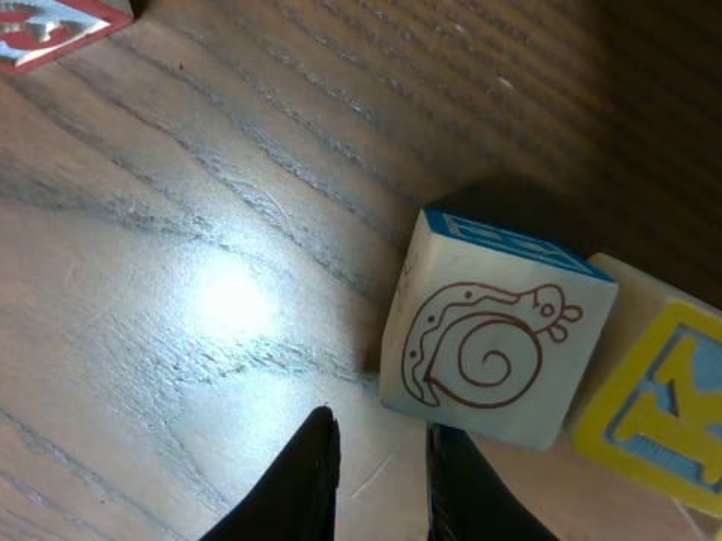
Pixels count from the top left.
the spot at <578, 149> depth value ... 4 in.
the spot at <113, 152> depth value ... 4 in.
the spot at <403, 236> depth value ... 4 in.
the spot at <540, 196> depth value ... 4 in.
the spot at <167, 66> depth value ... 4 in.
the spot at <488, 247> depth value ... 3 in.
